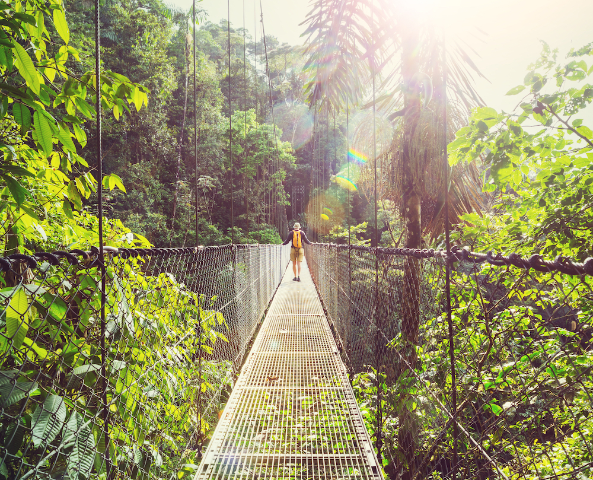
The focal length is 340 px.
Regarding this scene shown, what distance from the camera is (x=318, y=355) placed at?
8.04ft

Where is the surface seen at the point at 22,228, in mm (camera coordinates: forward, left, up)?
(1102, 898, 39)

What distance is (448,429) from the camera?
1.22m

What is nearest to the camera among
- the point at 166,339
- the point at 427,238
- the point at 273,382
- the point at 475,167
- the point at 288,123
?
the point at 166,339

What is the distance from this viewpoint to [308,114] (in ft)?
96.8

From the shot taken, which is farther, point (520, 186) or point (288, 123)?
point (288, 123)

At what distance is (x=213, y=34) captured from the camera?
28.7m

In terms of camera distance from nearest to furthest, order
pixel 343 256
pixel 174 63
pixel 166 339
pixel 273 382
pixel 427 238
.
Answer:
1. pixel 166 339
2. pixel 273 382
3. pixel 343 256
4. pixel 427 238
5. pixel 174 63

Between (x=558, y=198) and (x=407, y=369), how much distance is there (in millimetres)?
968

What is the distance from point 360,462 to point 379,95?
3.30 meters

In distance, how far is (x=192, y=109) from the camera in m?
14.7

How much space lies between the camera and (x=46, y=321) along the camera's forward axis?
2.52 feet

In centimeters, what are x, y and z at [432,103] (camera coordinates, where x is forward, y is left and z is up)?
(311, -126, 126)

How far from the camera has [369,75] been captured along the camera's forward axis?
13.7 ft

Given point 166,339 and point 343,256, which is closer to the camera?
point 166,339

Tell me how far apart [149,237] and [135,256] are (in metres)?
12.2

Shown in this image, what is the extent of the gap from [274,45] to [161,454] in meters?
38.3

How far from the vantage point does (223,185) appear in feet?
58.4

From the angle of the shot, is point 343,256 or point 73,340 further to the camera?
point 343,256

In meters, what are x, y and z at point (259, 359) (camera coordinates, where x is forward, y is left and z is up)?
(2.43, 0.27, -0.86)

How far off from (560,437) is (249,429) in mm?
1186

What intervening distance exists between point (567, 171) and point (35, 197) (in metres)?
2.00

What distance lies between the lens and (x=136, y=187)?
480 inches
